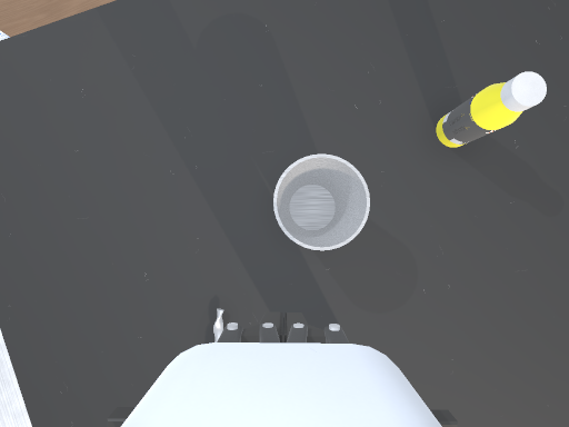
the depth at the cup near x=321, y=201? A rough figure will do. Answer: Around 15 inches.
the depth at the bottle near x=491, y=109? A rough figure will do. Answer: Around 11 inches.
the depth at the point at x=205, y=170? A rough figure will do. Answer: Around 15 inches.
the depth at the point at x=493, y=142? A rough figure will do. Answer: Around 15 inches.
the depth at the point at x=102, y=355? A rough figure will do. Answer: Around 14 inches.
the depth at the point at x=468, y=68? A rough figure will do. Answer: Around 15 inches.
